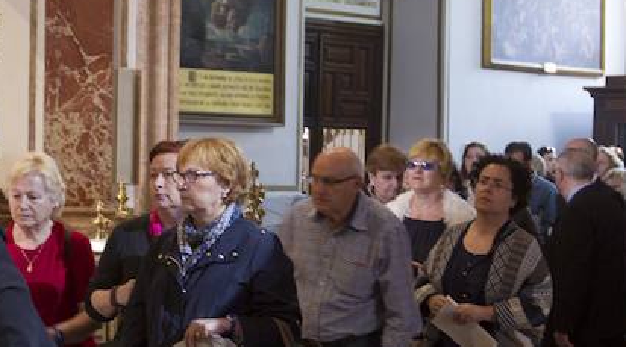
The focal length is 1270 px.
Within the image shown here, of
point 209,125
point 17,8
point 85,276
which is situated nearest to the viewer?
point 85,276

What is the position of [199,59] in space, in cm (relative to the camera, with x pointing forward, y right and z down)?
(1165, -104, -105)

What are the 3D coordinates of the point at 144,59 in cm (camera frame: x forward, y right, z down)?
(759, -101, -68)

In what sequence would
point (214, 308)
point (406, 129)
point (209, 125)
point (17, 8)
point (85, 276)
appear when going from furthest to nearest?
point (406, 129) → point (209, 125) → point (17, 8) → point (85, 276) → point (214, 308)

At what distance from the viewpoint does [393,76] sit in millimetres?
14688

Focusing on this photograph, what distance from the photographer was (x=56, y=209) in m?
4.52

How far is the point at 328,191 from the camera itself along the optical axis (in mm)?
4508

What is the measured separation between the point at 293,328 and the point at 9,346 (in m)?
1.05

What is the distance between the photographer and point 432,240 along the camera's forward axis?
5801mm

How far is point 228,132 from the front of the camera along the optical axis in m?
11.9

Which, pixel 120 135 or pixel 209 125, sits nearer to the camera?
pixel 120 135

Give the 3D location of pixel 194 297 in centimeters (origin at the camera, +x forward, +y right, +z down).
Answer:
(375, -35, 37)

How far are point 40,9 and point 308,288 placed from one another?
3.44 m

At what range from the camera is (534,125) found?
1519 cm

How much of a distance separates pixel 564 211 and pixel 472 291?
78.3 inches

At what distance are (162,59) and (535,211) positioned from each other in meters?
3.03

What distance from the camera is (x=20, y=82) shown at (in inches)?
287

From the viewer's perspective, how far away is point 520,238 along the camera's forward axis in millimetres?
4810

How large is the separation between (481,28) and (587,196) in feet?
26.4

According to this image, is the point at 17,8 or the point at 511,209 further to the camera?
the point at 17,8

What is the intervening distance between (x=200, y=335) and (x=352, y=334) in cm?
101

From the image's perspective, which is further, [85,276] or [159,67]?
[159,67]

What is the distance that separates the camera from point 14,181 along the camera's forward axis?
4.37 meters
